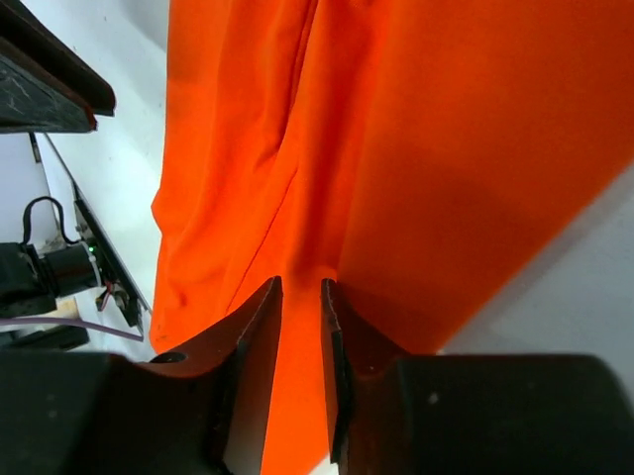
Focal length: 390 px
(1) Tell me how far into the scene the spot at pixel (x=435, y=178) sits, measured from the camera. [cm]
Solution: approximately 11.3 centimetres
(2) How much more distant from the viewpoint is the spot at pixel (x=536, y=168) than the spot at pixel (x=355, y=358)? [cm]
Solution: approximately 2.2 centimetres
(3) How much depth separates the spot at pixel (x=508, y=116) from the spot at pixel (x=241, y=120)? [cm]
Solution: approximately 8.0 centimetres
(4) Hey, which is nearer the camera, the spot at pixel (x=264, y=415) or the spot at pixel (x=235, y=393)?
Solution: the spot at pixel (x=235, y=393)
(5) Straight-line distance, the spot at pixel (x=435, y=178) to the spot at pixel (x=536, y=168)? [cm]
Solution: approximately 2.6 centimetres
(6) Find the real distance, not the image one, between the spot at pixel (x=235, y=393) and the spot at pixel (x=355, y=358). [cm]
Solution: approximately 2.3 centimetres
